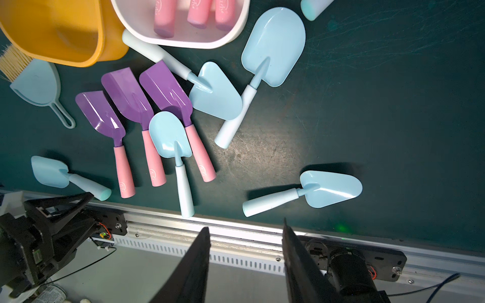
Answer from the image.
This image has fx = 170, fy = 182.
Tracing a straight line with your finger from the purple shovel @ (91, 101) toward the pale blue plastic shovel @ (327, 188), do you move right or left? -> Right
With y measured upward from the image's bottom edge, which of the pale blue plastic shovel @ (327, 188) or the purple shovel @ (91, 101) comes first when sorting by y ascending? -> The pale blue plastic shovel
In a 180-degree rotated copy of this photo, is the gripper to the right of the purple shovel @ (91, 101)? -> No
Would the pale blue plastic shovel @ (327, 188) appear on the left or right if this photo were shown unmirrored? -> Right
